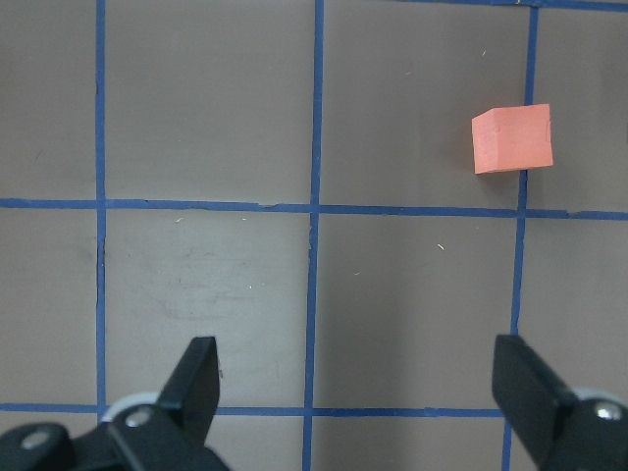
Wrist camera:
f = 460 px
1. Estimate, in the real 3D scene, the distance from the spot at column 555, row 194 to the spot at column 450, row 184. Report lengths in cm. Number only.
12.3
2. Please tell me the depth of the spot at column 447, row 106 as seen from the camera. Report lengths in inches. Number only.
20.3
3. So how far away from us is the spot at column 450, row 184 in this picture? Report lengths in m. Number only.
0.522
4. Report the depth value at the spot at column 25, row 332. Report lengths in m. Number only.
0.515
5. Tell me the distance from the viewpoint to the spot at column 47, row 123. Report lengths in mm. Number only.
499
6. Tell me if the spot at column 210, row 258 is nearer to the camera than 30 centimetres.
no
